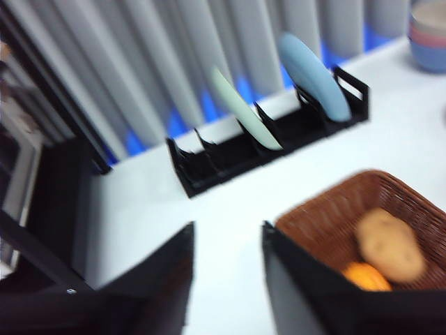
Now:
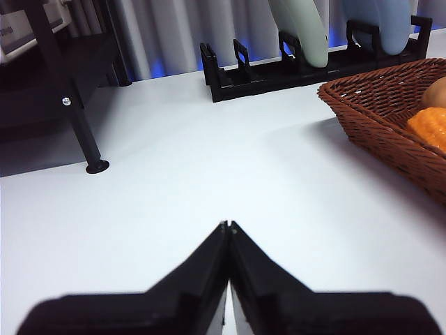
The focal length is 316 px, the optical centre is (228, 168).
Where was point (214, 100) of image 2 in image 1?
[188, 195]
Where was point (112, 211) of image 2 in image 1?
out of view
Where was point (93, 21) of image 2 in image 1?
[62, 128]
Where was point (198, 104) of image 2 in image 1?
[176, 202]
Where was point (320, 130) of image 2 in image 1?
hidden
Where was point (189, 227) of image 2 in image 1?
out of view
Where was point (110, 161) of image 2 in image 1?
hidden
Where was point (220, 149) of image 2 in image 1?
[200, 273]
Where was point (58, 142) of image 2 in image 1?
hidden
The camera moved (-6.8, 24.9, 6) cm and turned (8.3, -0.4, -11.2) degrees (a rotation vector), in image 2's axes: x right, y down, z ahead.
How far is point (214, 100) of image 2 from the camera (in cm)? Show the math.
Same point in image 1: (188, 195)
Lens distortion: small
With the camera's turn undone = (188, 195) rotated by (-8.3, 0.4, 11.2) degrees = (180, 233)
Disparity in y = 233 - 100 = 133 px
Pixels from centre = 233 - 168 = 65 px
Depth = (focal length × move down - pixels from centre × move ahead) / disparity = (316 × 24.9 - 65 × 6) / 133 = (7868.4 - 390) / 133 = 7478.4 / 133 = 56.2 cm
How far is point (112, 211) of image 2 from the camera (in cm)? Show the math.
Same point in image 1: out of view, so can't triangulate
Depth by eye ≈ 32.9 cm
